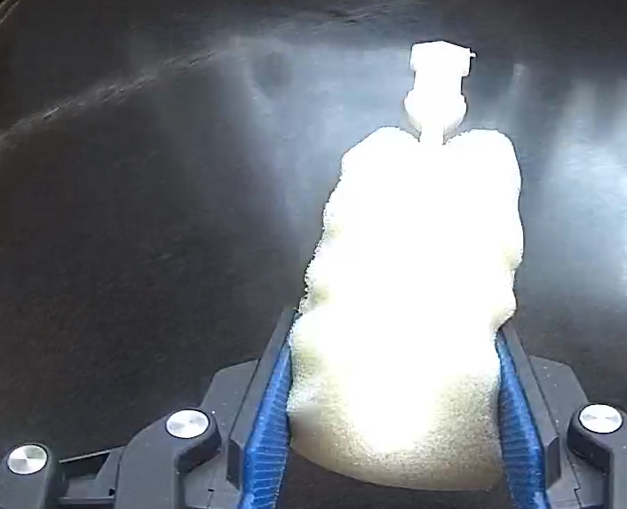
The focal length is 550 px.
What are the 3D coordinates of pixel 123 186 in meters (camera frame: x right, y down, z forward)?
(-0.108, -0.035, 0.293)

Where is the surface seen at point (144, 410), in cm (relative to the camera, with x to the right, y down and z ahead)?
(-7.8, 7.2, 23.4)

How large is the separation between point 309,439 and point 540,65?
280 millimetres

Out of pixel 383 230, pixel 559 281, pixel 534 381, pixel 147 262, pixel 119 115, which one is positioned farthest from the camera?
pixel 119 115

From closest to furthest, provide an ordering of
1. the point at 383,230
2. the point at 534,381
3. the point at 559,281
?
the point at 534,381
the point at 383,230
the point at 559,281

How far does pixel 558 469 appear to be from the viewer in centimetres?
7.3

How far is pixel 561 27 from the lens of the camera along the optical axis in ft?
1.019

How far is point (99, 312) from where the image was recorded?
26.0 centimetres

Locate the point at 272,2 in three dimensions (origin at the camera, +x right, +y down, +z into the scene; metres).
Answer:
(-0.033, -0.175, 0.354)

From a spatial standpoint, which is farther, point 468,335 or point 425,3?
point 425,3

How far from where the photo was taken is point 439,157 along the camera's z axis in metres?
0.132

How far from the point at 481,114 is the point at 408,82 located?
48 millimetres

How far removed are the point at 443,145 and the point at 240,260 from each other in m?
0.148

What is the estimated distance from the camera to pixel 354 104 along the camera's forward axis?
299 millimetres

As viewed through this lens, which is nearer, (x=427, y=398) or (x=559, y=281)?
(x=427, y=398)

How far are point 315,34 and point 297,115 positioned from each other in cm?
7.0

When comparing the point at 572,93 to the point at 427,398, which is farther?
the point at 572,93

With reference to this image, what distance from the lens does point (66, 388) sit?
0.797 ft

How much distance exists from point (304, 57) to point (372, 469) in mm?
274

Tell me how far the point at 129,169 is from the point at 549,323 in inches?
9.30

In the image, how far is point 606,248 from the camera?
0.239 m

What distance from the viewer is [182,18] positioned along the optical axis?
0.359 metres

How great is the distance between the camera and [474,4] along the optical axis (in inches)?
12.96
